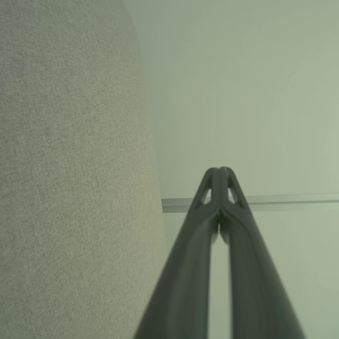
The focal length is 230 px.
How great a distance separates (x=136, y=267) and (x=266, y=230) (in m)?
0.644

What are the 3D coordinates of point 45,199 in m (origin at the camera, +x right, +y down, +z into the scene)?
(-0.108, 0.026, 0.224)

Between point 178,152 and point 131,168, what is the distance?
476 mm

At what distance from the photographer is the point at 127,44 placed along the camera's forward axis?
0.410 meters

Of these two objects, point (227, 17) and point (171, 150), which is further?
point (171, 150)

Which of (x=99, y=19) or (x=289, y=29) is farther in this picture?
(x=289, y=29)

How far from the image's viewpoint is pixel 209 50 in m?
0.724

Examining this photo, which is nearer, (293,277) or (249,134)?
(249,134)

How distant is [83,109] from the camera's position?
0.274 metres

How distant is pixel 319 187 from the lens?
766mm

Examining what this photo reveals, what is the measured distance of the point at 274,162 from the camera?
2.561 ft

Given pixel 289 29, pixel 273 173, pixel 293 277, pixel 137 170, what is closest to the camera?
pixel 137 170

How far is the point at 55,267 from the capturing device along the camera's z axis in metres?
0.233

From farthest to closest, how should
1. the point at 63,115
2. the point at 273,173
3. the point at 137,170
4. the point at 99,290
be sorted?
the point at 273,173
the point at 137,170
the point at 99,290
the point at 63,115

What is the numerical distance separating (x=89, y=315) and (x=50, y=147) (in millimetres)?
191

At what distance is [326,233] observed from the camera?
807 mm

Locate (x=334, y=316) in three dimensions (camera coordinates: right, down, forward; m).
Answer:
(0.719, 0.654, 0.900)

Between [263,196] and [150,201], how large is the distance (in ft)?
1.753

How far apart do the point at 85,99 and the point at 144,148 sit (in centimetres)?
18.9

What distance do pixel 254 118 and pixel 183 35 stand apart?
14.14 inches

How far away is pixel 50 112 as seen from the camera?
0.751 ft

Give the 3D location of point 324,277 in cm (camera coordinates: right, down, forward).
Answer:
(63.7, 45.3, 86.0)

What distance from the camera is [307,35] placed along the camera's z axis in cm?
63.9
